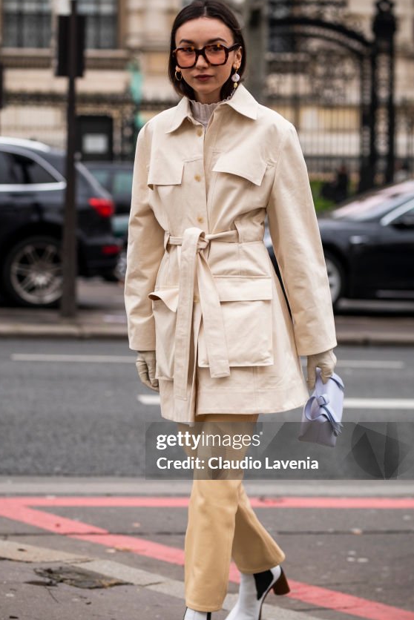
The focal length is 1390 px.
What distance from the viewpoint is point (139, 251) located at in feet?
13.3

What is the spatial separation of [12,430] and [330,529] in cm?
264

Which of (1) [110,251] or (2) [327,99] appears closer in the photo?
(1) [110,251]

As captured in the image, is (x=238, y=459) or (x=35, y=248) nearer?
(x=238, y=459)

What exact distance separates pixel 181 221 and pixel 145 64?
29.6 m

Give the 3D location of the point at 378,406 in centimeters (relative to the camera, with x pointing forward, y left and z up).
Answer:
(920, -113, -64)

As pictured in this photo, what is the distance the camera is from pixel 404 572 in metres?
5.25

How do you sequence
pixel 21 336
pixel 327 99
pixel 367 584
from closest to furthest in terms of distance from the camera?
pixel 367 584
pixel 21 336
pixel 327 99

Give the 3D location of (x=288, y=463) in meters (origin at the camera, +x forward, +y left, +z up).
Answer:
(4.40, -0.26, -0.49)

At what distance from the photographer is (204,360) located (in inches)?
152

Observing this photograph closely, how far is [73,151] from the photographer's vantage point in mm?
13219

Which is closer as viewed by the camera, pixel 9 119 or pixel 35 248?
pixel 35 248

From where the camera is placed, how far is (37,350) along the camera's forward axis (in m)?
11.8

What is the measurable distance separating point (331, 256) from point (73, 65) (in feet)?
11.3

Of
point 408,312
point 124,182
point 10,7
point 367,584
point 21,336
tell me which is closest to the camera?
point 367,584

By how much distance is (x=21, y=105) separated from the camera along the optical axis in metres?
29.4

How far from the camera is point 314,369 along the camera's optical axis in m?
4.00

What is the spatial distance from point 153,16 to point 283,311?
2996 cm

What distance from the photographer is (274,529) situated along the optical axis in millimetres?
5876

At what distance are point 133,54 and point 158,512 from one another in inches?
1107

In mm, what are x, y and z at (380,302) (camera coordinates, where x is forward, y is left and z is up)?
(17157, -2131, 87)

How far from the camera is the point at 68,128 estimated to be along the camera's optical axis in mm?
13307

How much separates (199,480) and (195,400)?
237 mm
